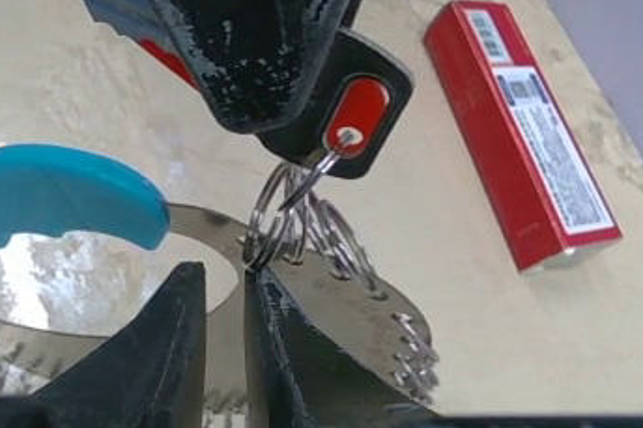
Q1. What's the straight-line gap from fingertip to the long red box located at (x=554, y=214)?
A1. Approximately 349 millimeters.

